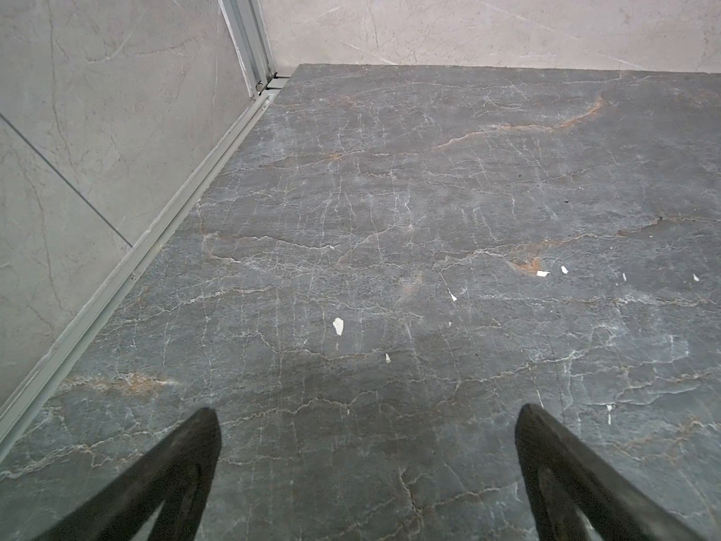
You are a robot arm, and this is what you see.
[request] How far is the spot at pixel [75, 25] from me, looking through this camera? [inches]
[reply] 9.1 inches
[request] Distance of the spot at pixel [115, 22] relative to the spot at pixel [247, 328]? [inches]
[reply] 11.1 inches
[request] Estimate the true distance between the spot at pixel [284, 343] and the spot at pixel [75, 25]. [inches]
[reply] 11.2 inches
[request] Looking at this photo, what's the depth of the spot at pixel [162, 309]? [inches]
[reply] 7.9 inches
